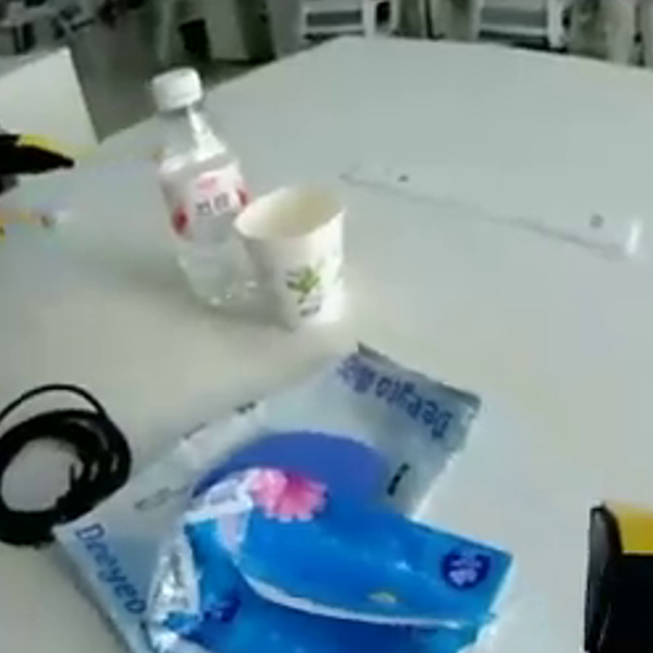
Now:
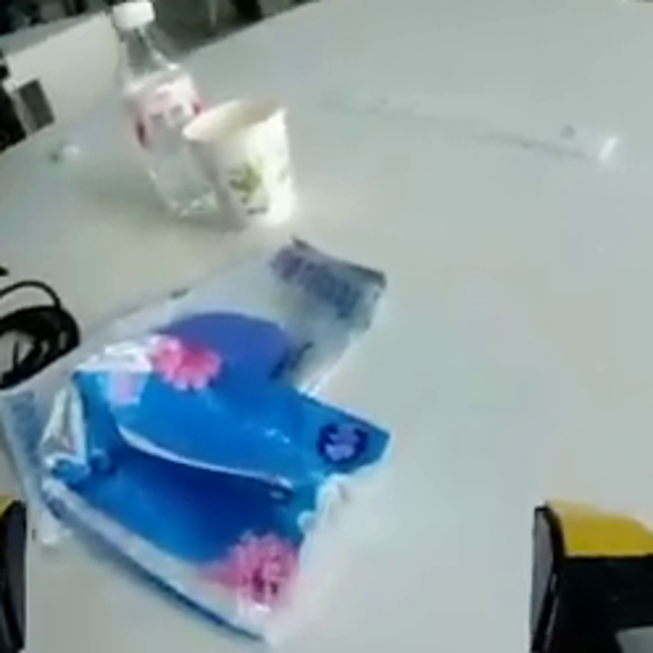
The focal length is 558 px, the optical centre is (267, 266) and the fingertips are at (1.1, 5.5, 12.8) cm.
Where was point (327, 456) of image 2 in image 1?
[452, 582]
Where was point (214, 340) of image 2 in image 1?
[307, 467]
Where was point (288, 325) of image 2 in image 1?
[377, 444]
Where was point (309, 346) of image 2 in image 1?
[405, 468]
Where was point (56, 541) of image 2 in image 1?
out of view
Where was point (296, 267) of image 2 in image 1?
[369, 378]
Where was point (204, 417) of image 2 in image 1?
[321, 554]
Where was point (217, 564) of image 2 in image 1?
out of view
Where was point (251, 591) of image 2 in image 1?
out of view
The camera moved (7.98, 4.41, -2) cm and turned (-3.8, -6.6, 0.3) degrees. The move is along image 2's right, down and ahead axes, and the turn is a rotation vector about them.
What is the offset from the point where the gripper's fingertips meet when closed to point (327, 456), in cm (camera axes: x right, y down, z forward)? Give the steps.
Same point in image 1: (452, 582)
Lens distortion: too large to triangulate
Depth ≈ 21.9 cm
Right of the camera ≈ 2.5 cm
Down from the camera ≈ 7.8 cm
Offset = (right, down, depth) - fingertips = (2.5, 7.8, 21.9) - (1.1, 5.5, 12.8) = (1.4, 2.3, 9.1) cm
Would the fingertips close on that exact spot? no
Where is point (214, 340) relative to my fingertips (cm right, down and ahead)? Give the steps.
Same point in image 1: (307, 467)
Lens distortion: small
Without the rotation = (307, 467) rotated by (3.8, 6.6, -0.3) degrees = (372, 428)
Parallax in x = 372 - 214 = 158 px
Pixels from centre = 372 - 267 = 105 px
Depth = (focal length * move right - pixels from centre * move ahead) / parallax = (558 * 7.98 - 105 * (-2)) / 158 = (4452.84 - (-210)) / 158 = 4662.84 / 158 = 29.5 cm
Right of the camera = (x - centre x) * depth / focal length = (214 - 267) * 29.5 / 558 = -2.8 cm
Down from the camera = (y - centre y) * depth / focal length = (340 - 266) * 29.5 / 558 = 3.9 cm
Offset = (right, down, depth) - fingertips = (-2.8, 3.9, 29.5) - (1.1, 5.5, 12.8) = (-3.9, -1.6, 16.7) cm
Would the fingertips close on that exact spot? no
